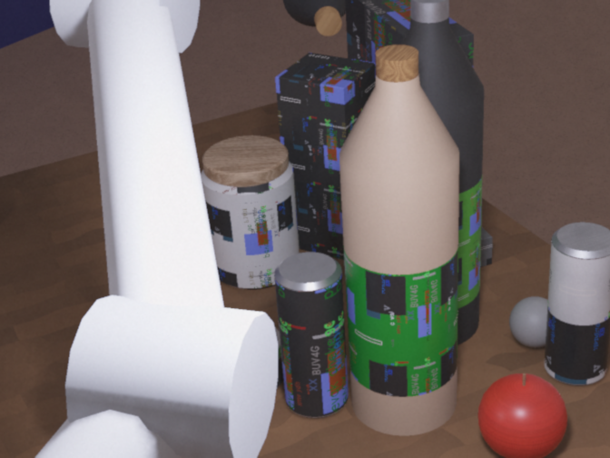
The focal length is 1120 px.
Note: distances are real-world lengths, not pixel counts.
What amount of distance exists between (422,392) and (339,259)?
27.9cm

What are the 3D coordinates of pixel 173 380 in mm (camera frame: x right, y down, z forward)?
(-52, 60, 447)

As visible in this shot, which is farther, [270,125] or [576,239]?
[270,125]

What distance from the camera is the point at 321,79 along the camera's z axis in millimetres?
1053

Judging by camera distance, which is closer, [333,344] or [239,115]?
[333,344]

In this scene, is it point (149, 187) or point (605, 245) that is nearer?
point (149, 187)

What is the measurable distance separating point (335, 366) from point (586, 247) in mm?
221

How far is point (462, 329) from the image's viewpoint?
995 mm

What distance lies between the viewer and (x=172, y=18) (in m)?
0.67

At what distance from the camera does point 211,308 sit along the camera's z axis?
18.75 inches

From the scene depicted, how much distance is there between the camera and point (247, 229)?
1.06 meters

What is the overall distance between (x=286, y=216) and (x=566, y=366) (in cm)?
30.2

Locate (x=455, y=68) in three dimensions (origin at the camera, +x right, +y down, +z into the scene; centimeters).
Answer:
(11.8, -12.6, 88.2)

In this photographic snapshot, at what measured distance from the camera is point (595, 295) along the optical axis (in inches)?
35.05

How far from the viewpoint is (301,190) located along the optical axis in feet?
3.67

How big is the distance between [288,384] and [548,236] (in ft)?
6.82

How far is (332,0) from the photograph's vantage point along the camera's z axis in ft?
4.30
